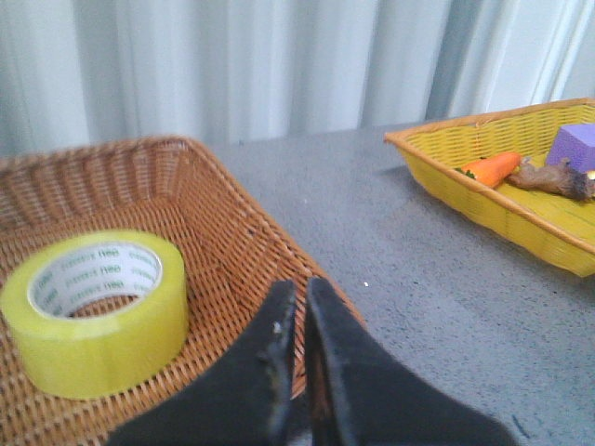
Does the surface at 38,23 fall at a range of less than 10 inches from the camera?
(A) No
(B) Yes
(A)
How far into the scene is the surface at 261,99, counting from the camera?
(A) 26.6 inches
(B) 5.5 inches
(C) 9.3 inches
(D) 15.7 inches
(A)
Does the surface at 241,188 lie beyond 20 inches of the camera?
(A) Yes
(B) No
(B)
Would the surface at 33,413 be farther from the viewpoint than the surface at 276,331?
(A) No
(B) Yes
(B)
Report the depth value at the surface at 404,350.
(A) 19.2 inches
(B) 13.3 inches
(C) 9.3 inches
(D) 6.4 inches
(B)
